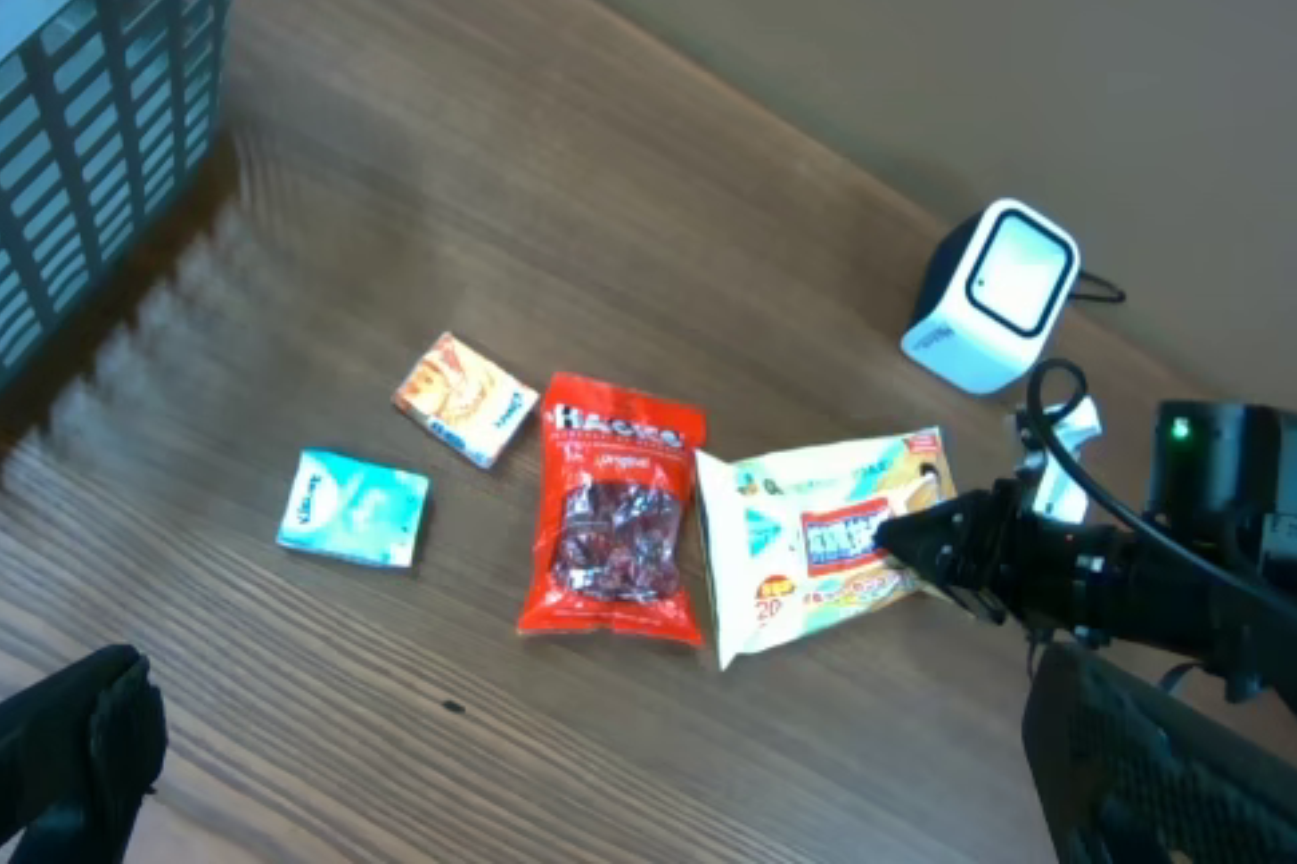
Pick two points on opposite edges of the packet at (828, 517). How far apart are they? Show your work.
Physical span ≈ 11.5 cm
Edges: (821, 448), (839, 621)
Apparent span = sqrt((839 - 821)^2 + (621 - 448)^2) = 174 px
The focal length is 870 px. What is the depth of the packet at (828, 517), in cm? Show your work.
Distance from the camera = focal length * physical span / apparent span = 870 * 11.5 / 174 = 57.5 cm
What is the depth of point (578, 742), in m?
0.508
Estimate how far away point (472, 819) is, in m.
0.477
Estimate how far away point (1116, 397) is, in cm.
73.5
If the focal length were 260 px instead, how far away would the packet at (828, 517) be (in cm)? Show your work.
Distance from the camera = focal length * physical span / apparent span = 260 * 11.5 / 174 = 17.2 cm
